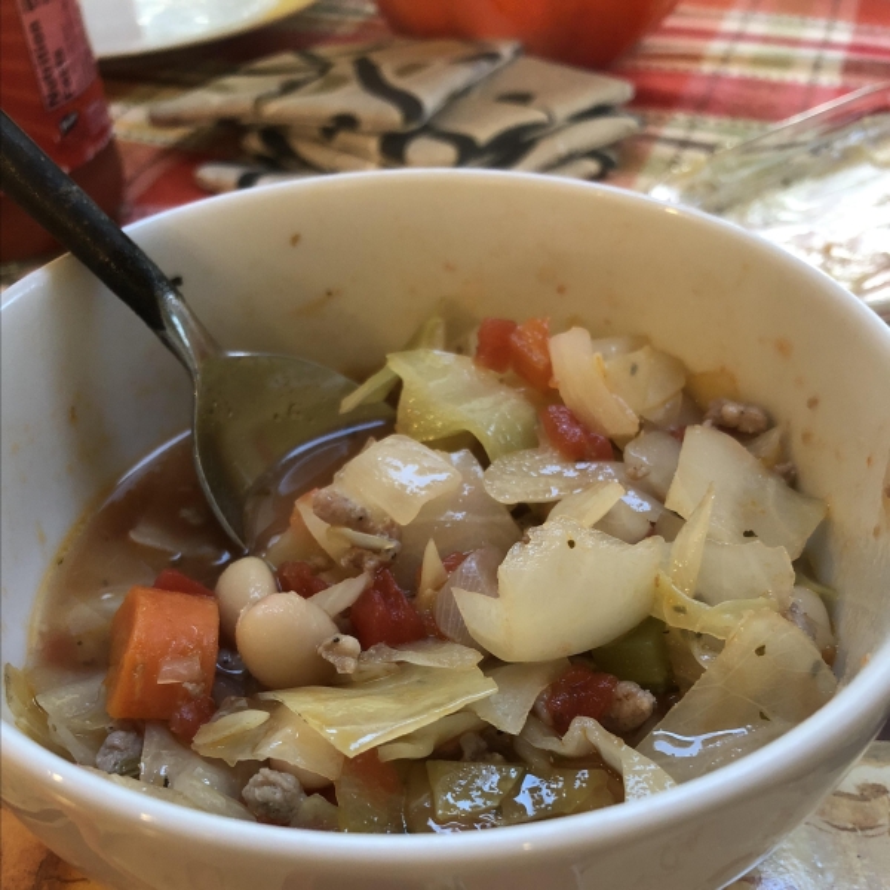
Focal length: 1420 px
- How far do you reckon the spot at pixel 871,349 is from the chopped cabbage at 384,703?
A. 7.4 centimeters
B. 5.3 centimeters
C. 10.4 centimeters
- C.
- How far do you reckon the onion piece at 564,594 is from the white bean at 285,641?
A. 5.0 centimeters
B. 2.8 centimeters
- A.
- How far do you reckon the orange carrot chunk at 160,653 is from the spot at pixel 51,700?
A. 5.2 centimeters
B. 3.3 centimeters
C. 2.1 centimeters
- C.
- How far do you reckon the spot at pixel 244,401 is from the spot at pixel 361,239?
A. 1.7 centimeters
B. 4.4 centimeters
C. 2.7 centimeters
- B.
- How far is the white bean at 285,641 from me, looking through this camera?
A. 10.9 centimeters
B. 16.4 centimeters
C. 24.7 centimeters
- C.
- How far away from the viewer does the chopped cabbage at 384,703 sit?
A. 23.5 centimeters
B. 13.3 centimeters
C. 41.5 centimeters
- A.
